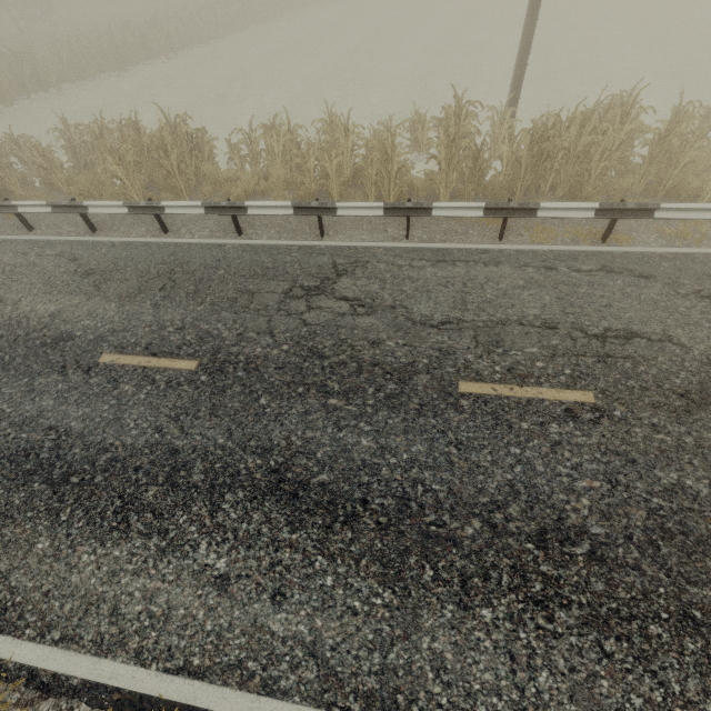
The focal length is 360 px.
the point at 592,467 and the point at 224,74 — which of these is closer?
the point at 592,467

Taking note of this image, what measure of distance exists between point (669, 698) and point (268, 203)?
8.86 metres

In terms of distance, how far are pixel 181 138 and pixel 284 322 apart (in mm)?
7517

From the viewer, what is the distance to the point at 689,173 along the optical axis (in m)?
8.45

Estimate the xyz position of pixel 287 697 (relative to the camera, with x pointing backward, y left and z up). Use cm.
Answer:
(-326, 63, -313)

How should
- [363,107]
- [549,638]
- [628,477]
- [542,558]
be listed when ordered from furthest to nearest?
[363,107] → [628,477] → [542,558] → [549,638]

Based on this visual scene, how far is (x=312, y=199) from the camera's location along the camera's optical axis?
372 inches

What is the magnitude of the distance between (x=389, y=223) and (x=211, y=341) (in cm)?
494

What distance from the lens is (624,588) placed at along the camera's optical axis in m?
3.51

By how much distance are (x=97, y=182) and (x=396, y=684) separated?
1325 cm

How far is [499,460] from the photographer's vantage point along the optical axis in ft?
14.3

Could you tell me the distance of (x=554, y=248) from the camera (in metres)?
7.07

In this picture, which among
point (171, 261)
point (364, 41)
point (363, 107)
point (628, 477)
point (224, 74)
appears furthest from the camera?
point (364, 41)

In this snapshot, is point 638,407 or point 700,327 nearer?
point 638,407

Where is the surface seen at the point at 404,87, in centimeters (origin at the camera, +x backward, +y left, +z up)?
(-1711, -238, 1291)

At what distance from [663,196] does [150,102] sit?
23630mm

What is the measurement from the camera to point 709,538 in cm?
369

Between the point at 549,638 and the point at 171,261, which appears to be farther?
the point at 171,261

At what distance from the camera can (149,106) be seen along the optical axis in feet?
62.2

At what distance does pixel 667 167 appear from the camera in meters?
8.05

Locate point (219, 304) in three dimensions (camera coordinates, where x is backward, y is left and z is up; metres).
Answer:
(-6.64, 2.54, 0.94)

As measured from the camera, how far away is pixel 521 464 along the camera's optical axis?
431cm

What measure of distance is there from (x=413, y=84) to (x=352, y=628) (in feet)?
69.1
